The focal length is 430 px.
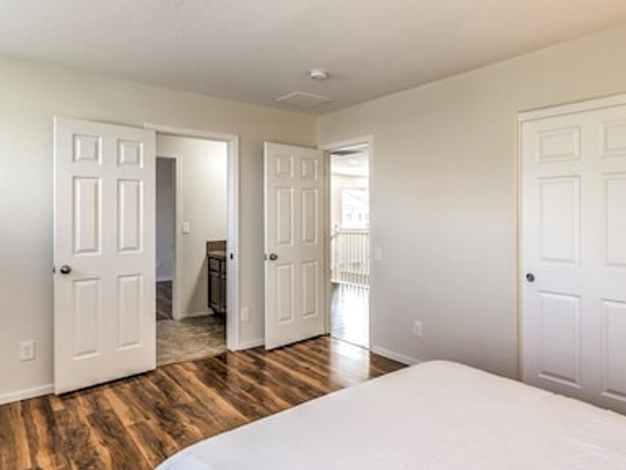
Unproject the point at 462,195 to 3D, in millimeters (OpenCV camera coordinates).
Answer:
(1159, -302, 3144)

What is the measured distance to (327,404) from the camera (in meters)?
1.70

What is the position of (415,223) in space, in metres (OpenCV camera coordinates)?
(0.89, -0.10, 3.55)

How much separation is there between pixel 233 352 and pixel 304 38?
287 cm

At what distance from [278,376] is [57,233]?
192cm

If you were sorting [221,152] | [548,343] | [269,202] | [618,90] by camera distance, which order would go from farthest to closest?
[221,152], [269,202], [548,343], [618,90]

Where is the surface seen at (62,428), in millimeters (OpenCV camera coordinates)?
(-1466, 1145, 2806)

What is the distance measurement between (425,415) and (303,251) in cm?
291

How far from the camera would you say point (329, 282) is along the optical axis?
4.61 metres

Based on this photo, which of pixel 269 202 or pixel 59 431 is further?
pixel 269 202

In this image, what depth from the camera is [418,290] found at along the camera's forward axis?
11.6 ft

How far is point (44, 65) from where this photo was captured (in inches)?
127

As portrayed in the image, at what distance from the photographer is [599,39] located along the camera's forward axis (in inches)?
90.9

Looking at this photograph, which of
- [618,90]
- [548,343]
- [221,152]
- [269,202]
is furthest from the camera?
[221,152]

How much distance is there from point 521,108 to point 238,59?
197 centimetres

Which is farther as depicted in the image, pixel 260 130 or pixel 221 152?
pixel 221 152

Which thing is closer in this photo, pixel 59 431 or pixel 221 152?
pixel 59 431

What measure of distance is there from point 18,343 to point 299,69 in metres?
2.77

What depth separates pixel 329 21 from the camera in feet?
7.62

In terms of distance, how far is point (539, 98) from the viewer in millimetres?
2626

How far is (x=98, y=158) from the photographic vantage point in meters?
3.38

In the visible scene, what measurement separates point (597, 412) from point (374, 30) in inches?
85.9

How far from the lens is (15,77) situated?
3150 millimetres
